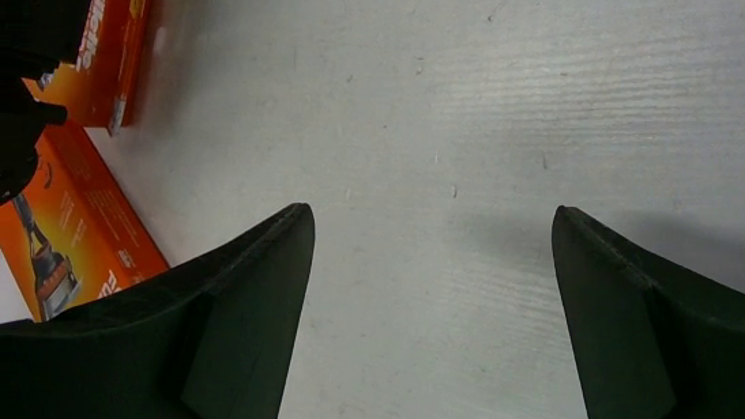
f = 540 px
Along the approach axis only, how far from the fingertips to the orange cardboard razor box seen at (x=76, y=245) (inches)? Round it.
3 inches
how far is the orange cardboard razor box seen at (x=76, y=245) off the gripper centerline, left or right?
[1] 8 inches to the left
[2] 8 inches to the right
1
